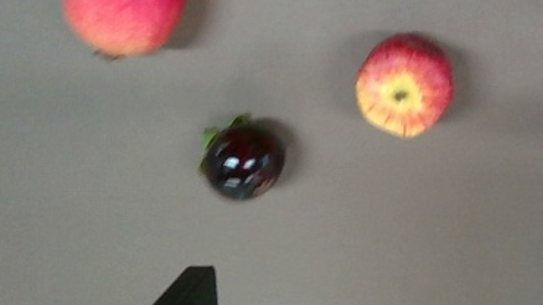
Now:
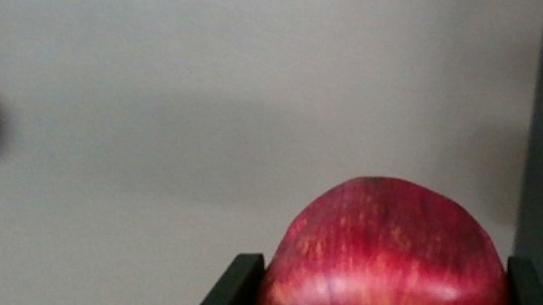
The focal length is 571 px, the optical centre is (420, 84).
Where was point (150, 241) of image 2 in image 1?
[423, 238]
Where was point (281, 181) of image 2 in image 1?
[536, 185]
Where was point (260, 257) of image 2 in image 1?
on the gripper
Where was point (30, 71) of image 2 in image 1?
[325, 106]
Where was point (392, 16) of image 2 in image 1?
out of view
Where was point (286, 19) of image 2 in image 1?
out of view
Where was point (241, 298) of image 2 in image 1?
on the gripper
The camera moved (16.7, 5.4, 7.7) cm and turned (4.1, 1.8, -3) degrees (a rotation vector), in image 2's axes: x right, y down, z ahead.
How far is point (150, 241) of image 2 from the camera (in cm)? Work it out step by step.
Match in image 1: (423, 238)
Lens distortion: small
With the camera's turn undone = (423, 238) rotated by (-4.1, -1.8, 3) degrees = (396, 282)
Disparity in x = 396 − 150 = 246 px
Pixels from centre = 396 − 420 = -24 px
Depth = (focal length × move right − pixels from centre × move ahead) ÷ disparity = (571 × 16.7 − (-24) × 7.7) ÷ 246 = (9535.7 − (-184.8)) ÷ 246 = 9720.5 ÷ 246 = 39.5 cm
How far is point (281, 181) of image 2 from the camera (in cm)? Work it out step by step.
Match in image 1: (536, 185)
Lens distortion: small
With the camera's turn undone = (536, 185) rotated by (-4.1, -1.8, 3) degrees = (513, 233)
Disparity in x = 513 − 281 = 232 px
Pixels from centre = 513 − 420 = 93 px
Depth = (focal length × move right − pixels from centre × move ahead) ÷ disparity = (571 × 16.7 − 93 × 7.7) ÷ 232 = (9535.7 − 716.1) ÷ 232 = 8819.6 ÷ 232 = 38.0 cm
